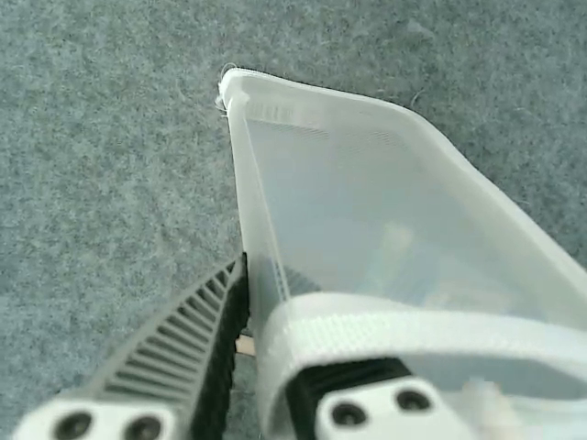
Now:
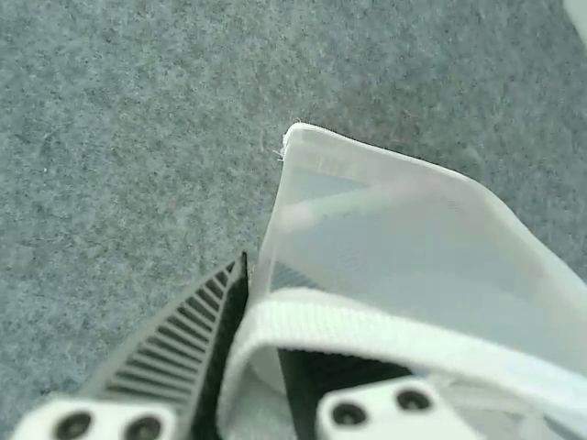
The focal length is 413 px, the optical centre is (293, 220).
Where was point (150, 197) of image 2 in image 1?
[90, 182]
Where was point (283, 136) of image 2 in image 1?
[204, 78]
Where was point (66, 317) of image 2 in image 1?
[53, 319]
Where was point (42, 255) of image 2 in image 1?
[9, 267]
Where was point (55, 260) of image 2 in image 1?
[23, 269]
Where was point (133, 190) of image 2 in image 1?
[71, 180]
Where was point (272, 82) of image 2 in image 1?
[170, 24]
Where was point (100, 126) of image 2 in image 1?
[16, 128]
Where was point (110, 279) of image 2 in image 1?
[81, 271]
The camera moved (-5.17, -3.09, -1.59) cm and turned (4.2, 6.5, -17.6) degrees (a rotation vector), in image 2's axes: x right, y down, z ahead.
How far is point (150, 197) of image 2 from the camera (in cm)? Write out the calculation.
Same point in image 1: (90, 182)
Lens distortion: small
With the camera's turn undone = (90, 182) rotated by (-4.2, -6.5, 17.6) degrees = (49, 140)
Parallax in x = 49 - 150 = -101 px
Pixels from centre = 49 - 293 = -244 px
Depth = (focal length * move right - pixels from centre * move ahead) / parallax = (413 * (-5.17) - (-244) * (-1.59)) / (-101) = (-2135.21 - 387.96) / (-101) = -2523.17 / (-101) = 25.0 cm
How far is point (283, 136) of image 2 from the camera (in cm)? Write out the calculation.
Same point in image 1: (204, 78)
Lens distortion: small
With the camera's turn undone = (204, 78) rotated by (-4.2, -6.5, 17.6) degrees = (200, 80)
Parallax in x = 200 - 283 = -83 px
Pixels from centre = 200 - 293 = -93 px
Depth = (focal length * move right - pixels from centre * move ahead) / parallax = (413 * (-5.17) - (-93) * (-1.59)) / (-83) = (-2135.21 - 147.87) / (-83) = -2283.08 / (-83) = 27.5 cm
